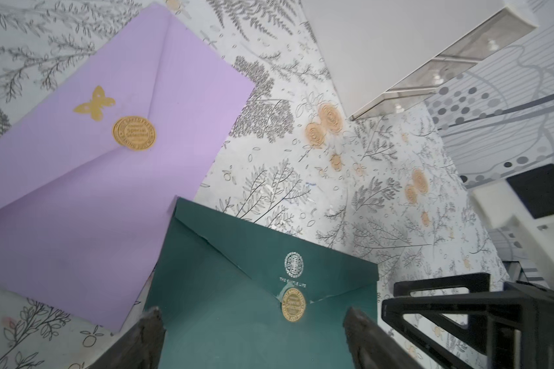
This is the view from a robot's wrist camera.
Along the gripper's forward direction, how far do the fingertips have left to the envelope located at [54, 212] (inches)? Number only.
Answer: 2.0
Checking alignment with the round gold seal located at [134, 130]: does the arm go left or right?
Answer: left
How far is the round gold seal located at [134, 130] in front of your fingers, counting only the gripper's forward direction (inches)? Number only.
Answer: 4.0
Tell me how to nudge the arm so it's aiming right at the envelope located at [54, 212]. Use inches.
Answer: left 4.6, then up 0.8
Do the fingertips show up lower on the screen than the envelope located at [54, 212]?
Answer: yes
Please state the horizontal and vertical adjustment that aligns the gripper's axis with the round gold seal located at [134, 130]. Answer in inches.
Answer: left 3.4, then up 2.1
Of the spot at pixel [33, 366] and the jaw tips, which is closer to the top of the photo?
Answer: the jaw tips
